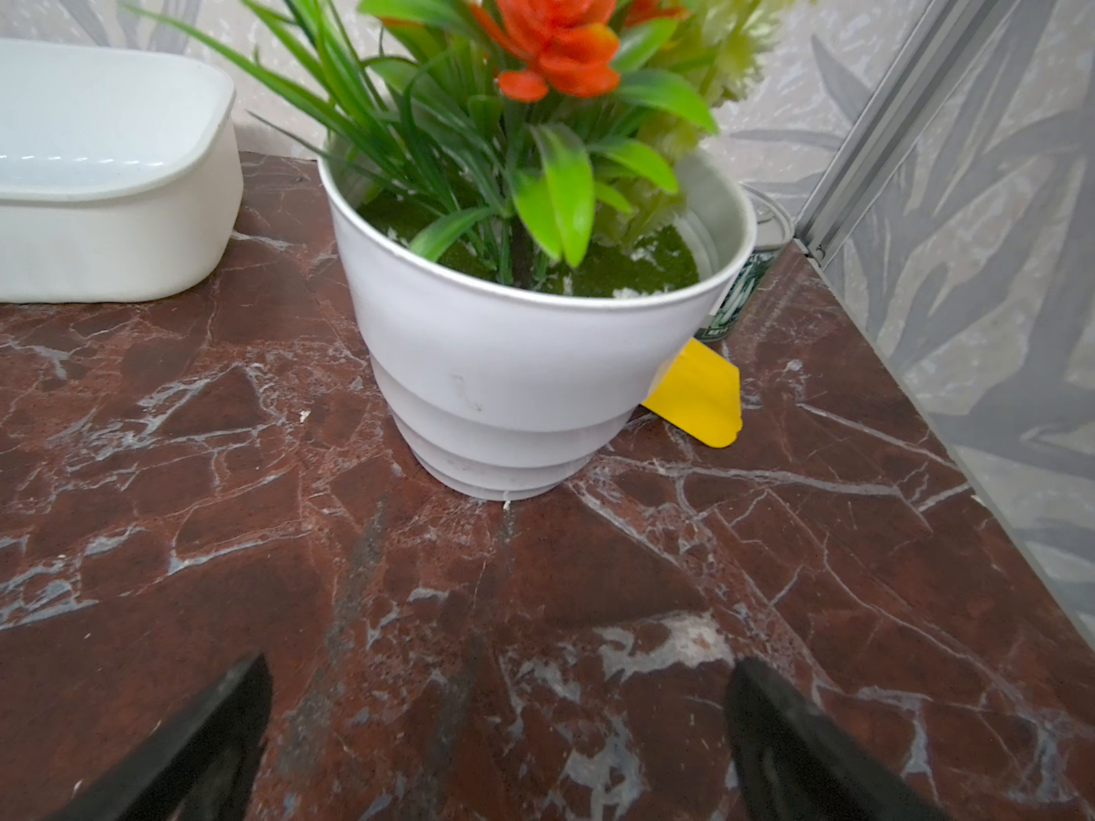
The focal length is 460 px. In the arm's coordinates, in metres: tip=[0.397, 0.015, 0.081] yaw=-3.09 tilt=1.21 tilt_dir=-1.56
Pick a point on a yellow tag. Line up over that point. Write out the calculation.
Yellow tag: at (699, 405)
Spot straight below the gripper: (471, 744)
Gap right in the image: about 0.113 m
Gap up in the image: about 0.142 m
Image right, in the arm's axes = (cos(yaw), sin(yaw)) = (cos(-3.09), sin(-3.09)) = (-0.999, -0.052)
Image up, in the arm's axes = (-sin(yaw), cos(yaw)) = (0.052, -0.999)
Move = gap right * image right + gap up * image up = 0.113 * (-0.999, -0.052) + 0.142 * (0.052, -0.999) = (-0.106, -0.148) m
Target = tip + move = (0.397, 0.015) + (-0.106, -0.148) = (0.291, -0.133) m
Length of the move = sqrt((-0.106)^2 + (-0.148)^2) = 0.182 m
Lined up already (within 0.02 m)? 0.182 >= 0.02, so no
